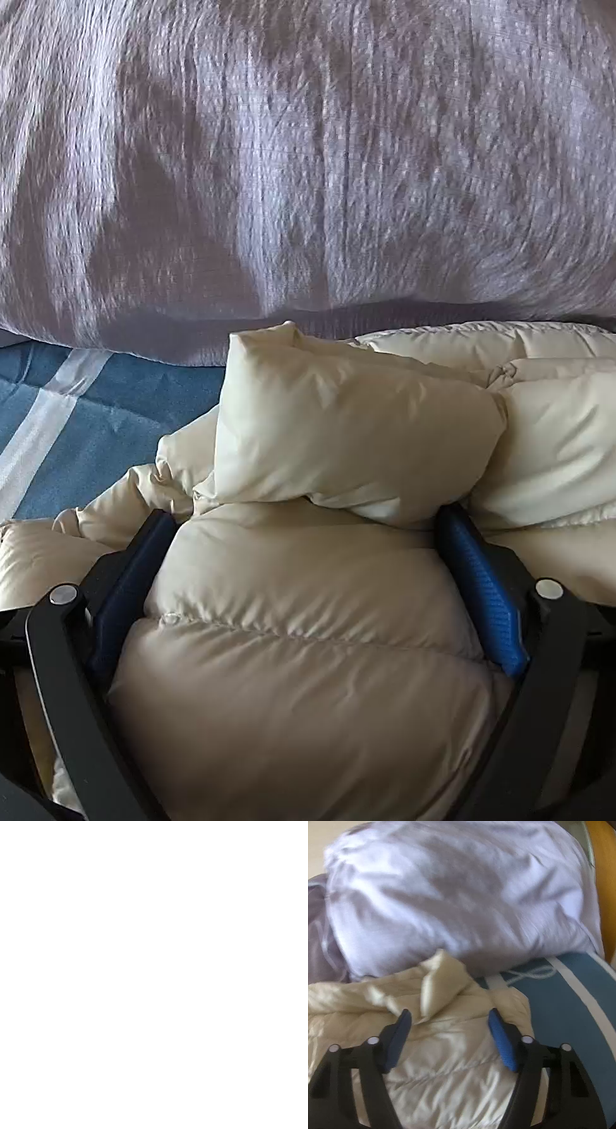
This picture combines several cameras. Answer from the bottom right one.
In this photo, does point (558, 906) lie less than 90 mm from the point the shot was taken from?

nope

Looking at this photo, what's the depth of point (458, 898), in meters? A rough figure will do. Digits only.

0.16

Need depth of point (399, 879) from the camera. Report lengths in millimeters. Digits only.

137

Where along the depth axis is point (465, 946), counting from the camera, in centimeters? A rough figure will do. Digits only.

18

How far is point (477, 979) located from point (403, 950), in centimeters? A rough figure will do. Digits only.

12

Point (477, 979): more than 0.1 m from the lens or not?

yep

